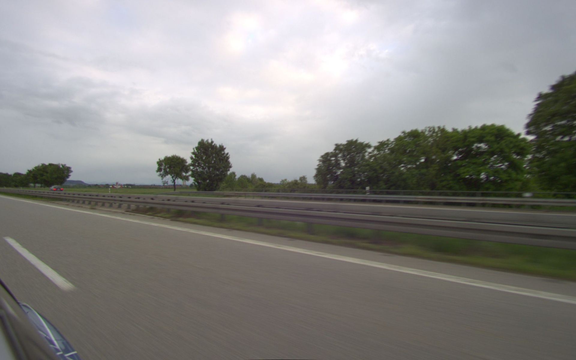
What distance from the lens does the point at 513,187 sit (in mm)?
32280

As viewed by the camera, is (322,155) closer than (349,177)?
No

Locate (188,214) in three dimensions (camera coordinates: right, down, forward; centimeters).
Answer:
(-397, 141, 1244)

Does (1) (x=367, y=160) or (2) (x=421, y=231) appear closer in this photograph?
(2) (x=421, y=231)

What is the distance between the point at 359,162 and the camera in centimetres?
3206

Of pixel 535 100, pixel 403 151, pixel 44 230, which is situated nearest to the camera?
pixel 44 230

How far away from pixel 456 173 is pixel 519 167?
21.0 feet

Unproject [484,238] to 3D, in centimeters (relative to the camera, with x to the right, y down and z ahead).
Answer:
(362, 104, 539)

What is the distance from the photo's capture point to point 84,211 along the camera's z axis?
16845mm

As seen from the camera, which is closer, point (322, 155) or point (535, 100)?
point (535, 100)

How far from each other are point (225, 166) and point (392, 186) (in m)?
28.0

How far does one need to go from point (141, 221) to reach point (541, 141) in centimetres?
2541

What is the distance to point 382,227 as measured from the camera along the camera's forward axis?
666 cm

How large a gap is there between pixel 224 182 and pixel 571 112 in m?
44.8

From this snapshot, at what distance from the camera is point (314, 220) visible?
7.83m

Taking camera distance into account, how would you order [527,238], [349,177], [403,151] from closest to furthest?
[527,238] → [349,177] → [403,151]

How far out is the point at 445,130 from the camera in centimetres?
3456

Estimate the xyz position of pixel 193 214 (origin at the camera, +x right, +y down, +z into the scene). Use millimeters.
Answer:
(-3717, 1434, 12389)

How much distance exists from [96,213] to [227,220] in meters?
8.64

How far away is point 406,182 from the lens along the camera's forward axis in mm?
32985

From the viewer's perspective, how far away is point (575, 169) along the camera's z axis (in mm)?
19333

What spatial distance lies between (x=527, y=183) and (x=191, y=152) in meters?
48.0

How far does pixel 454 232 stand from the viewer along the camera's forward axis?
18.7ft
